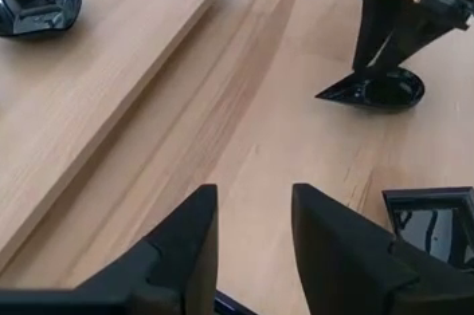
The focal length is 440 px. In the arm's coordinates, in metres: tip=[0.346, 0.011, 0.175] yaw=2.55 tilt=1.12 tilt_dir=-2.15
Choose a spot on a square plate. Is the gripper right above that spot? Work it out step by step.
Square plate: at (437, 215)
Going straight down, the gripper lands: below the image
Gap right in the image ≈ 0.134 m
Gap up in the image ≈ 0.101 m
Image right, in the arm's axes = (cos(yaw), sin(yaw)) = (cos(2.55), sin(2.55)) = (-0.830, 0.558)
Image up, in the arm's axes = (-sin(yaw), cos(yaw)) = (-0.558, -0.830)
Move = gap right × image right + gap up × image up = 0.134 × (-0.830, 0.558) + 0.101 × (-0.558, -0.830) = (-0.168, -0.009) m
Target = tip + move = (0.346, 0.011) + (-0.168, -0.009) = (0.178, 0.002) m
Length of the move = √((-0.168)² + (-0.009)²) = 0.168 m
Lined up (within 0.02 m)? 0.168 ≥ 0.02, so no
